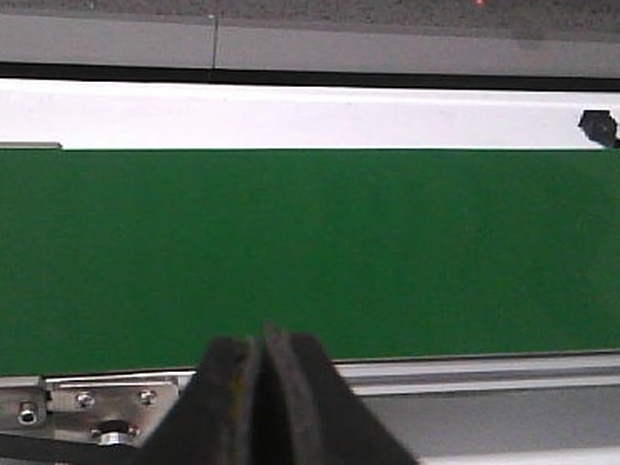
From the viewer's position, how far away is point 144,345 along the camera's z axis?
33.5cm

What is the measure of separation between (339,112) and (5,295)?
1.090 feet

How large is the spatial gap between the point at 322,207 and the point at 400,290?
0.212ft

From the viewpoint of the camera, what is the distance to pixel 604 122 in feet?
2.068

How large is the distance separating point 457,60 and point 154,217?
351 millimetres

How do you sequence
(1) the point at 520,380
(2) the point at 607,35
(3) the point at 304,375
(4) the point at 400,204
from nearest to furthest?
1. (3) the point at 304,375
2. (1) the point at 520,380
3. (4) the point at 400,204
4. (2) the point at 607,35

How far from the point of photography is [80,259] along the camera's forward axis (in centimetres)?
36.7

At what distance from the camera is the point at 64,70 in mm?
599

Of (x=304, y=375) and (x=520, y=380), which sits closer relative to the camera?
(x=304, y=375)

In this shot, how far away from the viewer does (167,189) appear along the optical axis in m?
0.412

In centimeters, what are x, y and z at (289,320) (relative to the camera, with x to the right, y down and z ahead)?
(-0.9, 3.8, 35.8)

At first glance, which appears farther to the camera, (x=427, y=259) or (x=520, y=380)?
(x=427, y=259)

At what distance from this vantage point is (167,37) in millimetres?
594

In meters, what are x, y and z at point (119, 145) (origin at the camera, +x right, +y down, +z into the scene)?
(-0.130, -0.059, 0.546)

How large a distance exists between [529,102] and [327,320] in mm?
373

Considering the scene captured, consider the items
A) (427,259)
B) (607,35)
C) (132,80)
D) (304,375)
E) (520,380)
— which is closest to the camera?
(304,375)

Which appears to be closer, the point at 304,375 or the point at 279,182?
the point at 304,375

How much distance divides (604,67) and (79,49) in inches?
16.67

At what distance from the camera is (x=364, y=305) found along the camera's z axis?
1.214ft

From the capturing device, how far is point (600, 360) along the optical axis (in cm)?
37.3

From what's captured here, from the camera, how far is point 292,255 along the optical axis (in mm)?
389

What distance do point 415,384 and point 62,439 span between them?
5.89 inches

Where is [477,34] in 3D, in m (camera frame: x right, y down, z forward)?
(0.128, -0.152, 0.631)
